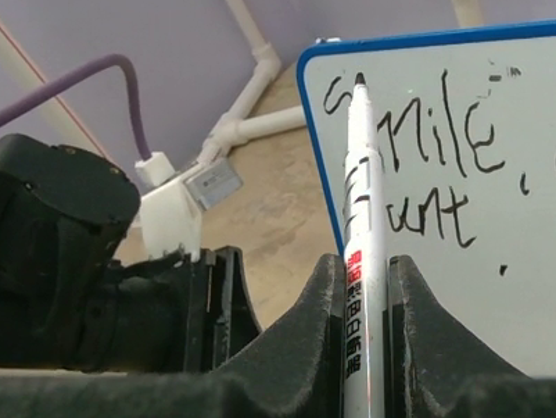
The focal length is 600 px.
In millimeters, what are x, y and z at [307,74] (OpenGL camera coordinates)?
(17, 76, -340)

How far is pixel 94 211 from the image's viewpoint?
0.29 metres

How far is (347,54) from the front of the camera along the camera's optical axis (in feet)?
1.02

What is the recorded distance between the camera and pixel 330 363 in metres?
0.10

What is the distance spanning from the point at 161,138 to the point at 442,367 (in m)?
0.82

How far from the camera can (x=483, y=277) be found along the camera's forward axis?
0.30m

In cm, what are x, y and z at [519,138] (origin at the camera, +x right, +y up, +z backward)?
(10.6, 3.1, -25.3)

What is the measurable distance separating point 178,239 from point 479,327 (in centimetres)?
19.1

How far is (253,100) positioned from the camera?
0.88 meters

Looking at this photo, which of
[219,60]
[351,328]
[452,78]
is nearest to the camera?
[351,328]

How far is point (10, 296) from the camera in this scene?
0.31 metres

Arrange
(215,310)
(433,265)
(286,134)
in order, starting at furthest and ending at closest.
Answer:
(286,134)
(215,310)
(433,265)

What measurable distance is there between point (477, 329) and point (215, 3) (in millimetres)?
712

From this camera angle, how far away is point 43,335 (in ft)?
1.04

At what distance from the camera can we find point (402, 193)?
321mm

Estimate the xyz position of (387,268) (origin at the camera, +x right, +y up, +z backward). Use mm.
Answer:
(25, -14, -136)

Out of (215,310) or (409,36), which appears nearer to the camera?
(409,36)

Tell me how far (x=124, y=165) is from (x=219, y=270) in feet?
1.62

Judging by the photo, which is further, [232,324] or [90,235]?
[232,324]

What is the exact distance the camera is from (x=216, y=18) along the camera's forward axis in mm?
904

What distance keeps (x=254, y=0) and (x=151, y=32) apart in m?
0.19

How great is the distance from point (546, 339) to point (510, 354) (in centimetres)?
2.8

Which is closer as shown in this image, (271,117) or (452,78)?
(452,78)
